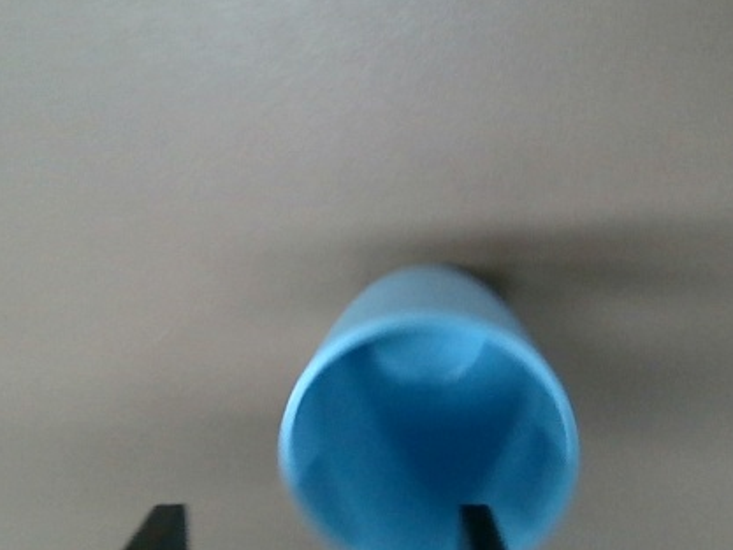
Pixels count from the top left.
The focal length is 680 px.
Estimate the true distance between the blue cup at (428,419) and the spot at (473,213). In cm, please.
Measured point to point, the blue cup at (428,419) and the spot at (473,213) are 7.9 cm apart.

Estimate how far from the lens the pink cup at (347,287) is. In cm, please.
I don't see the pink cup anywhere in the frame.

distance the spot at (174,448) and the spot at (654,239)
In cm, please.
In the real scene, the spot at (174,448) and the spot at (654,239) are separated by 21.2 cm, point to point.

